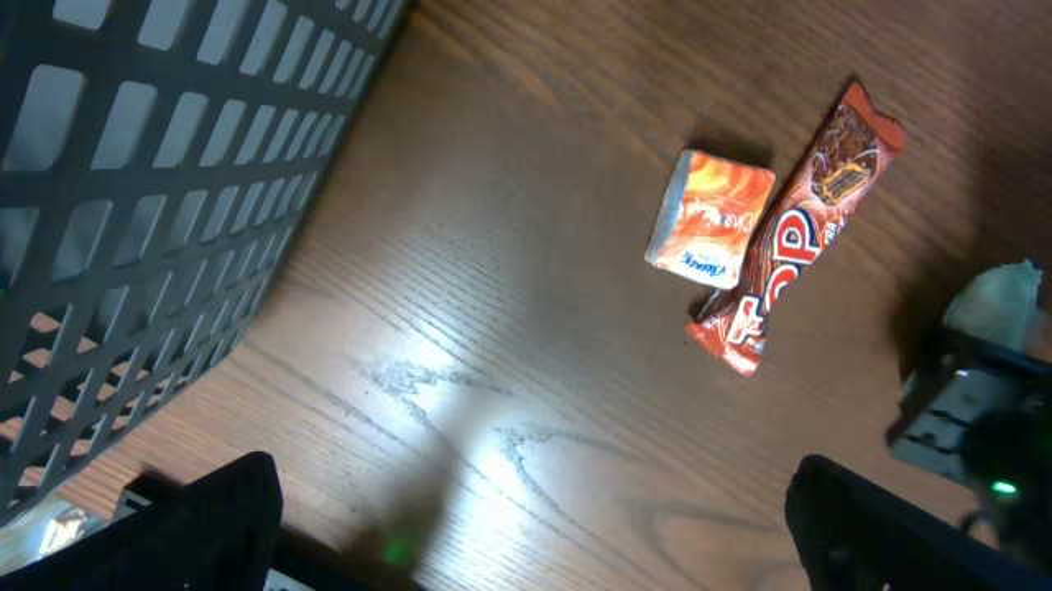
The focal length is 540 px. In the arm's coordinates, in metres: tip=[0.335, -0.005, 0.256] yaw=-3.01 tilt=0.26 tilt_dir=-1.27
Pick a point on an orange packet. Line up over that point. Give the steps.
Orange packet: at (717, 191)
Spot straight below the gripper: (546, 265)
Error right in the picture ≈ 0.098 m
Error up in the picture ≈ 0.051 m
Picture right, in the arm's axes = (cos(yaw), sin(yaw)) = (cos(-3.01), sin(-3.01)) = (-0.991, -0.131)
Picture up, in the arm's axes = (-sin(yaw), cos(yaw)) = (0.131, -0.991)
Move = error right · picture right + error up · picture up = 0.098 · (-0.991, -0.131) + 0.051 · (0.131, -0.991) = (-0.090, -0.063) m
Goal = tip + move = (0.335, -0.005) + (-0.090, -0.063) = (0.245, -0.068) m
Distance to move = √((-0.090)² + (-0.063)²) = 0.110 m
Lined up already (within 0.02 m)? 0.110 ≥ 0.02, so no
